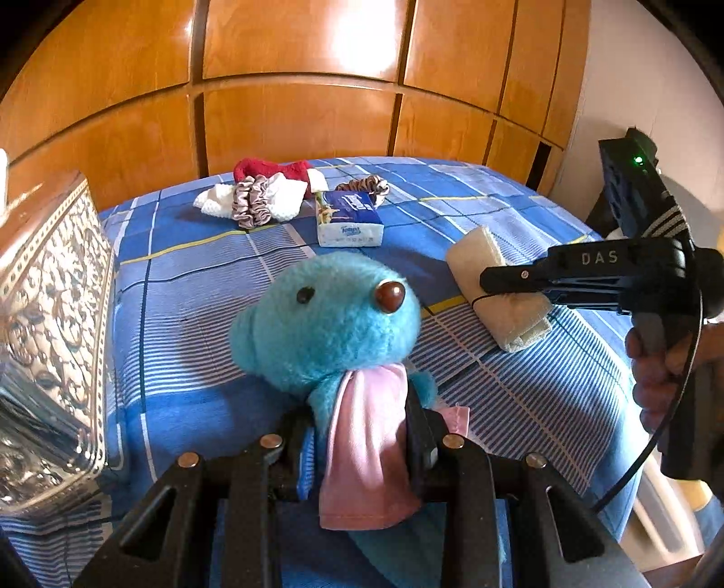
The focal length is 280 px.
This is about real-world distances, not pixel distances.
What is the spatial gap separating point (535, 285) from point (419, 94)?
0.56 meters

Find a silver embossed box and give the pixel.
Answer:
[50, 317]

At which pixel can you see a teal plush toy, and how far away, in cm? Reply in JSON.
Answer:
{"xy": [326, 317], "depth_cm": 9.2}

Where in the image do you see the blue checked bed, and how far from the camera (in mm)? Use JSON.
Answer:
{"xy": [181, 281], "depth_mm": 171}

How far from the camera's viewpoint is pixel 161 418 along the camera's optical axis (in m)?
0.10

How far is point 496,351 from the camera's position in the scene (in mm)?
158

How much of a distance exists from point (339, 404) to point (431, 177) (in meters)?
0.45

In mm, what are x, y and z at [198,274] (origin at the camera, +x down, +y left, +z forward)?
(-30, 119, 179)

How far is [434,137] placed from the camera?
0.56m

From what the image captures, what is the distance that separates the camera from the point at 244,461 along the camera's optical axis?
0.07 m

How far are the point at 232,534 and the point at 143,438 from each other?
0.274ft

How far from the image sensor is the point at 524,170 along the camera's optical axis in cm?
84.6

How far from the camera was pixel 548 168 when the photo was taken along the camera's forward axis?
87.0 cm

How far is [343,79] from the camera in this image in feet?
1.20

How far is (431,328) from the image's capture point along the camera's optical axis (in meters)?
0.17

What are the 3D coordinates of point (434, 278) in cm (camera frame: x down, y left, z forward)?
(-2.9, -5.8, 21.0)

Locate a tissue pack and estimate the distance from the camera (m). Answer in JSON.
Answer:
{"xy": [349, 217], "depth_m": 0.218}

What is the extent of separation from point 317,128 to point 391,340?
48.0 centimetres

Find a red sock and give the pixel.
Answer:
(267, 170)

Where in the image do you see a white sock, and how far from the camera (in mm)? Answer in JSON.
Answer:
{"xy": [281, 197], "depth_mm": 229}

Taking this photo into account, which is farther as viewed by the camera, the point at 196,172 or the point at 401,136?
the point at 401,136

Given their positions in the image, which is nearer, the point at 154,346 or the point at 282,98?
the point at 154,346

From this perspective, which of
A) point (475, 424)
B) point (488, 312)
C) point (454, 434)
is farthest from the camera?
point (488, 312)
